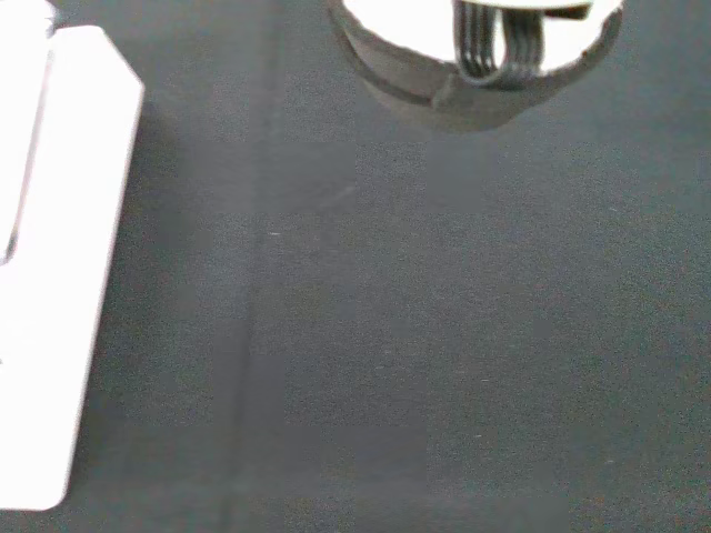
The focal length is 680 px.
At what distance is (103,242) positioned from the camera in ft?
1.16

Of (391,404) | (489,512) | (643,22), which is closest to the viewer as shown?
(489,512)

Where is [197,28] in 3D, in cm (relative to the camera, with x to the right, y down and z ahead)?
(-10.0, -14.9, 42.3)

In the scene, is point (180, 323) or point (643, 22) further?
point (643, 22)

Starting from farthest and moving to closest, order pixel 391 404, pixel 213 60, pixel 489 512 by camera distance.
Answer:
pixel 213 60 > pixel 391 404 > pixel 489 512

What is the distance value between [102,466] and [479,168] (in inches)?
9.14

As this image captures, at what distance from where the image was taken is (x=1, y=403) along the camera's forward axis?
0.962ft

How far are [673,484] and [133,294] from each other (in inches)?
10.36

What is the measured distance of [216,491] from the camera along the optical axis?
300 millimetres

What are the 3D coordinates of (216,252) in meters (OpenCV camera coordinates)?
(-0.074, -0.008, 0.353)

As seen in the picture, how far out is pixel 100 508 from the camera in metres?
0.30

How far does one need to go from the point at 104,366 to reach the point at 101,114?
0.13 metres

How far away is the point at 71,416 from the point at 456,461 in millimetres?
177

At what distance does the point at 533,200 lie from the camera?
0.34 m

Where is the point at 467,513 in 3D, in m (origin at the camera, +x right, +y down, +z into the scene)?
(0.045, 0.101, 0.281)

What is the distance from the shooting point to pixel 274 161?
0.37 m

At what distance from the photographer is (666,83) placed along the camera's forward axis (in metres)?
0.35

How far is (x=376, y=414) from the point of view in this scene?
0.998 ft

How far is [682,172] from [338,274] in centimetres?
17.5

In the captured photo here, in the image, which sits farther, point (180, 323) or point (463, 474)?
point (180, 323)

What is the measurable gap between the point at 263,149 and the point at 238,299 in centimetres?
9.0

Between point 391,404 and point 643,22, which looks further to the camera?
point 643,22

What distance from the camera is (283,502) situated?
29.4cm
